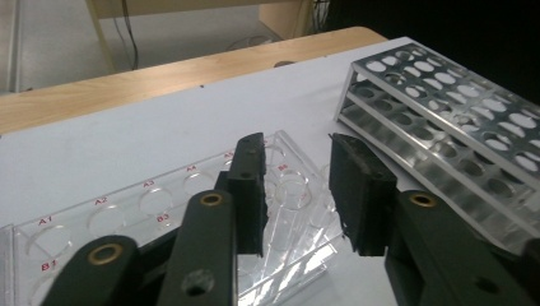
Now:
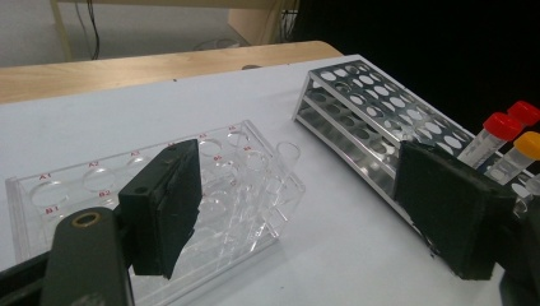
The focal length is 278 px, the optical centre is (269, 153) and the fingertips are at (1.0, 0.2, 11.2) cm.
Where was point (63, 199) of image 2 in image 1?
[65, 247]
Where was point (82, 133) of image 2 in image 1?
[106, 152]
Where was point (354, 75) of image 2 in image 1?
[407, 62]
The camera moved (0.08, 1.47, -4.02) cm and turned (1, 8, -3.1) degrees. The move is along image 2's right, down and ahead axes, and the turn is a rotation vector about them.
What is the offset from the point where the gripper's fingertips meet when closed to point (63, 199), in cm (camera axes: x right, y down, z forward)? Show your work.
In image 1: (65, 247)
Lens distortion: small
Without the rotation = (65, 247) rotated by (-1, -8, 3.1) degrees = (-10, 251)
Disparity in x = -10 - 63 = -73 px
Pixels from centre = -10 - 269 = -279 px
Depth = (focal length × move right - pixels from centre × move ahead) / disparity = (278 × 0.08 - (-279) × (-4.02)) / (-73) = (22.24 - 1121.58) / (-73) = -1099.34 / (-73) = 15.1 cm
Right of the camera ≈ -11.4 cm
Down from the camera ≈ 2.6 cm
From the fingertips = (right, down, depth) - fingertips = (-11.4, 2.6, 15.1) - (1.0, 0.2, 11.2) = (-12.4, 2.4, 3.9) cm
If I closed now, would that point be between the fingertips? no
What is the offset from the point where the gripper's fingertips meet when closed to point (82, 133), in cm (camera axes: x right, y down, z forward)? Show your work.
In image 1: (106, 152)
Lens distortion: small
Without the rotation = (106, 152) rotated by (-1, -8, 3.1) degrees = (49, 146)
Disparity in x = 49 - 82 = -33 px
Pixels from centre = 49 - 269 = -220 px
Depth = (focal length × move right - pixels from centre × move ahead) / disparity = (278 × 0.08 - (-220) × (-4.02)) / (-33) = (22.24 - 884.4) / (-33) = -862.16 / (-33) = 26.1 cm
Right of the camera ≈ -17.9 cm
Down from the camera ≈ -1.9 cm
From the fingertips = (right, down, depth) - fingertips = (-17.9, -1.9, 26.1) - (1.0, 0.2, 11.2) = (-18.9, -2.1, 14.9) cm
If I closed now, would that point be between the fingertips? no
